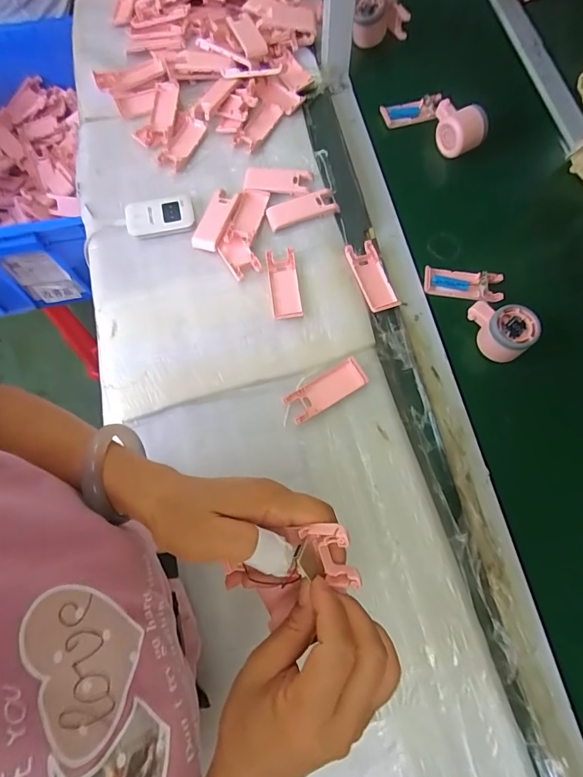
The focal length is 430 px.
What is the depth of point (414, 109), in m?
0.679
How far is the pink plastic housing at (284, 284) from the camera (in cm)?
56.8
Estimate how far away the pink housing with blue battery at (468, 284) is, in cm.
58.2
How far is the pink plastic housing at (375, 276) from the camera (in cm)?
58.1
